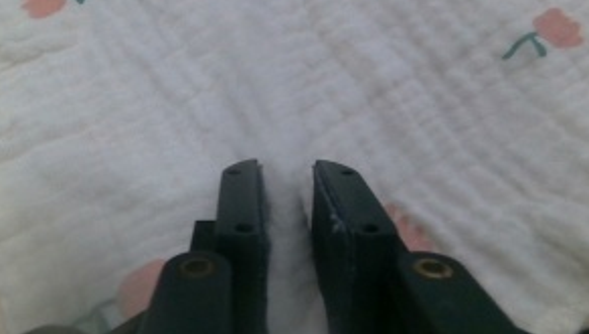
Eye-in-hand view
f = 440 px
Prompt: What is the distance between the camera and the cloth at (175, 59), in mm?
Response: about 131mm

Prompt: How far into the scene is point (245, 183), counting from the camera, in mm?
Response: about 88mm

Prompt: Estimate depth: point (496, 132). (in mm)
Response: about 129mm

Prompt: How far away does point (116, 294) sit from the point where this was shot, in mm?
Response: about 104mm

